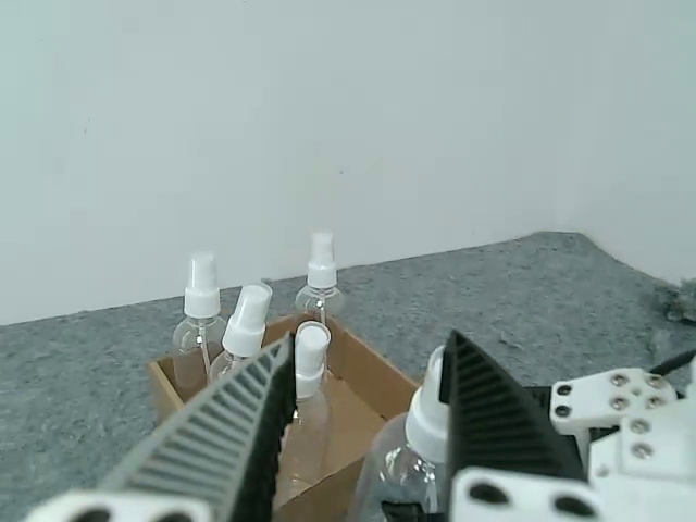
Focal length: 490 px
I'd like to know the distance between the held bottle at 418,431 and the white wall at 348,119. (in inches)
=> That's roughly 19.2 in.
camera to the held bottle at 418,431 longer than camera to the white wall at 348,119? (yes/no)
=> no
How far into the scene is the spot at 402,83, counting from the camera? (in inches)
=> It's 24.5 in away.
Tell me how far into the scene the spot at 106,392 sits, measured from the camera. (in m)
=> Somewhere near 0.435 m.
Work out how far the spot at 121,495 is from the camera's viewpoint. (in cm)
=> It's roughly 7.4 cm from the lens.
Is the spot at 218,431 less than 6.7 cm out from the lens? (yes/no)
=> no
